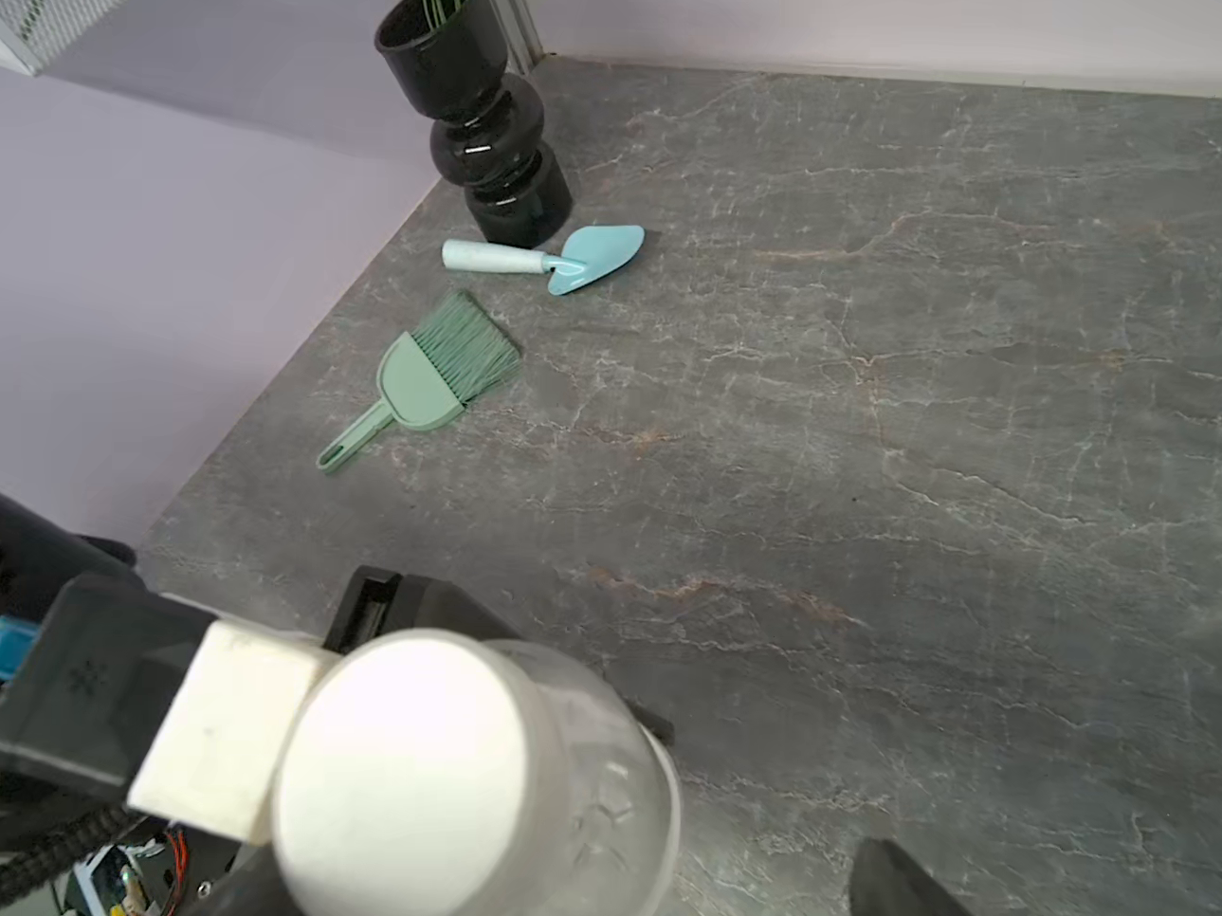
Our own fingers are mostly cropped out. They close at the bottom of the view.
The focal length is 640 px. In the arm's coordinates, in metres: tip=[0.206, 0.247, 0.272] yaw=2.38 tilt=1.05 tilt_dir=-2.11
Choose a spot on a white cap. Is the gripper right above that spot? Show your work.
White cap: pixel (406, 785)
Spot straight below the gripper: (645, 897)
Offset right in the picture ≈ -0.018 m
Offset up in the picture ≈ 0.010 m
Picture right, in the arm's axes = (cos(yaw), sin(yaw)) = (cos(2.38), sin(2.38)) = (-0.724, 0.690)
Picture up, in the arm's axes = (-sin(yaw), cos(yaw)) = (-0.690, -0.724)
Move = offset right × picture right + offset up × picture up = -0.018 × (-0.724, 0.690) + 0.010 × (-0.690, -0.724) = (0.006, -0.020) m
New position = tip + move = (0.206, 0.247) + (0.006, -0.020) = (0.212, 0.227) m
Length of the move = √(0.006² + (-0.020)²) = 0.021 m
Lined up (within 0.02 m)? 0.021 ≥ 0.02, so no
